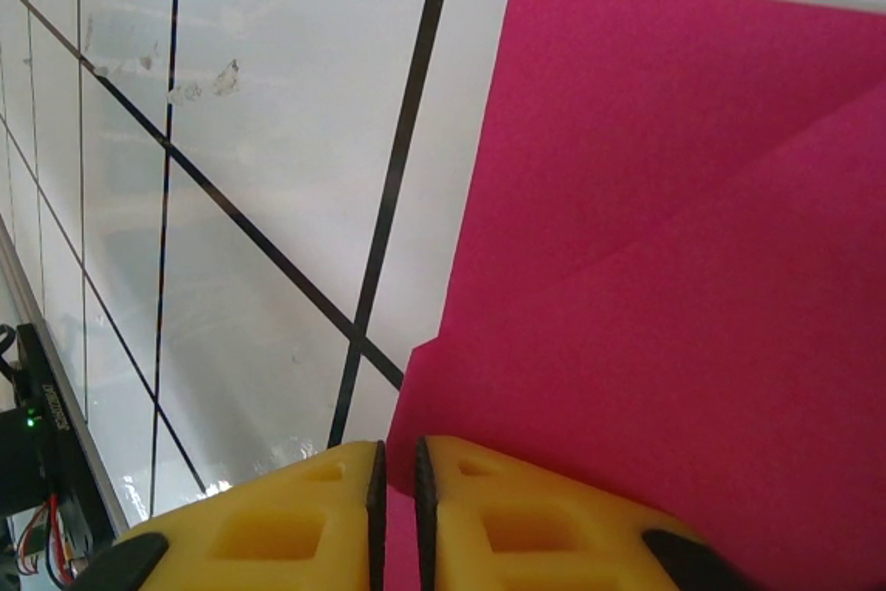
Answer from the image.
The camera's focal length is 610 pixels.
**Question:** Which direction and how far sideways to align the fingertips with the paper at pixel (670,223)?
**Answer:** Roughly 2.6 cm right for the paper at pixel (670,223).

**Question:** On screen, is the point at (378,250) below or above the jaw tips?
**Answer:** The point at (378,250) appears above the jaw tips in the shot.

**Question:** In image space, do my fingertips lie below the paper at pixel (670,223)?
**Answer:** Yes.

